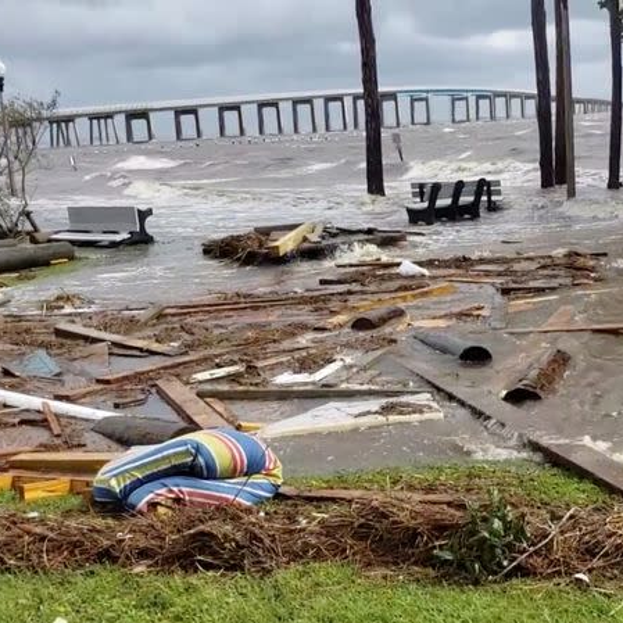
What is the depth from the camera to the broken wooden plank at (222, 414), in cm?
759.4
